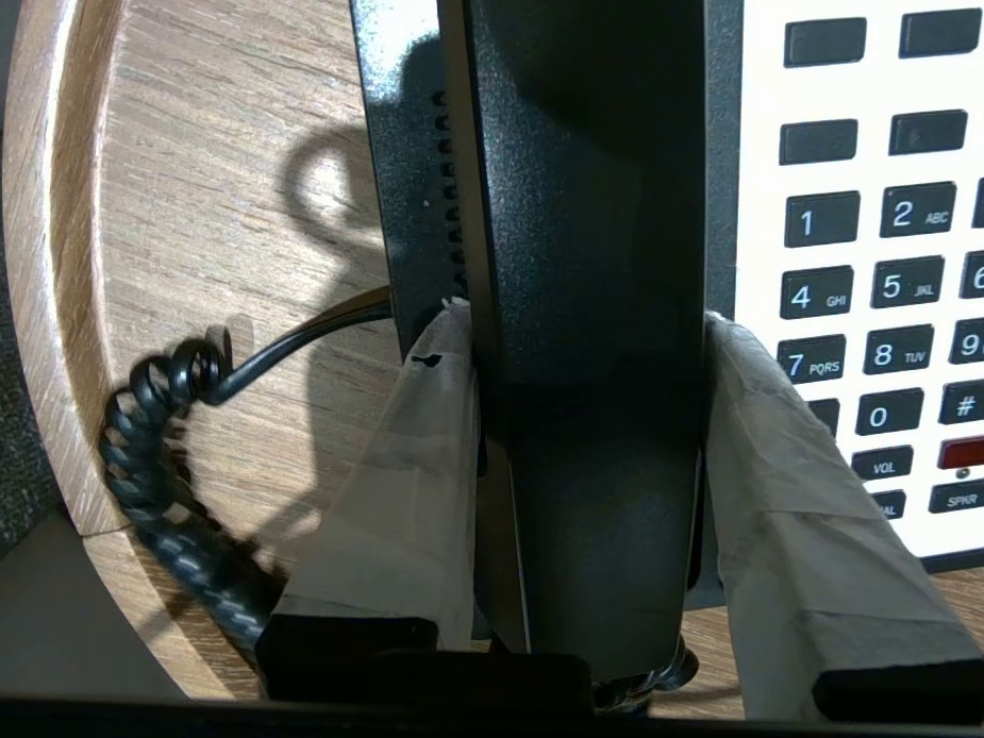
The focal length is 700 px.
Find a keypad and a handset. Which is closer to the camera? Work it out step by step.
Keypad: at (905, 282), depth ≈ 15.2 cm
Handset: at (587, 292), depth ≈ 12.2 cm
Comparison: 12.2 < 15.2
Closer: handset
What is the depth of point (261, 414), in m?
0.187
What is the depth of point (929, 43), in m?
0.133
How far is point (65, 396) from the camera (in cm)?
17.2
